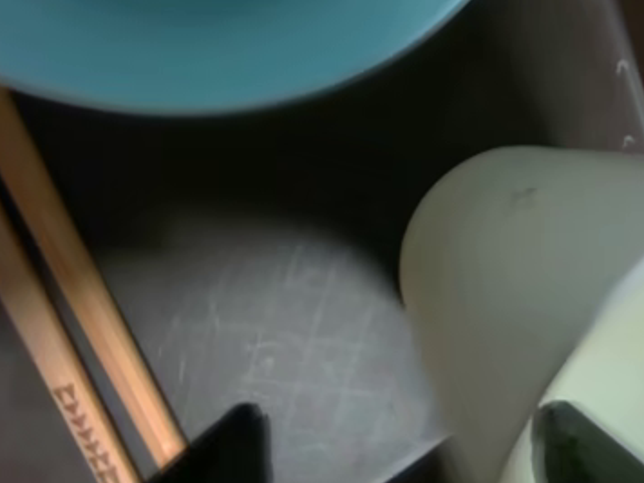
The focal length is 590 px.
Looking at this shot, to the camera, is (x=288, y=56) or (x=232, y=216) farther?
(x=232, y=216)

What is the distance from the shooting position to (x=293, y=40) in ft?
0.33

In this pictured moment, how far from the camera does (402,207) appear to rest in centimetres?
14.5

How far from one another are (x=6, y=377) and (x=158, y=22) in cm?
8.2

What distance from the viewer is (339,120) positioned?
136mm

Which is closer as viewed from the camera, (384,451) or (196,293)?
(196,293)

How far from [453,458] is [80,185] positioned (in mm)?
121

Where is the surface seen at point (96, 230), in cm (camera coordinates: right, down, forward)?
(-4.7, -0.2, 13.1)

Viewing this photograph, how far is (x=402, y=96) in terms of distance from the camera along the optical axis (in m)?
0.14

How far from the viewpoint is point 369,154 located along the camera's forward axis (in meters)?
0.14

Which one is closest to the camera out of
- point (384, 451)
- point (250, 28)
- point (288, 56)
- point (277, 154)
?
point (288, 56)

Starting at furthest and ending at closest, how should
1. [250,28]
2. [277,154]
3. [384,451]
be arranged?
[384,451] > [277,154] > [250,28]

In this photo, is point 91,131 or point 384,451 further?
point 384,451

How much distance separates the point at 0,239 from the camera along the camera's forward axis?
0.13m

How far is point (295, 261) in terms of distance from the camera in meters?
0.14

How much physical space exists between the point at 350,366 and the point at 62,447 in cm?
6.8

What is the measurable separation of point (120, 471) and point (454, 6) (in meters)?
0.13

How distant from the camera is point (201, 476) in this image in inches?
2.95

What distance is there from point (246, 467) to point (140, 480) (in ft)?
0.23

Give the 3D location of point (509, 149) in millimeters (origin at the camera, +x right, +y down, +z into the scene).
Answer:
(48, -24, 145)

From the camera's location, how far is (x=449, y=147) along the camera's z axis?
0.470ft

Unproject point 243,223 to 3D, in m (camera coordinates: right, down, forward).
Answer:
(-0.017, -0.004, 0.137)
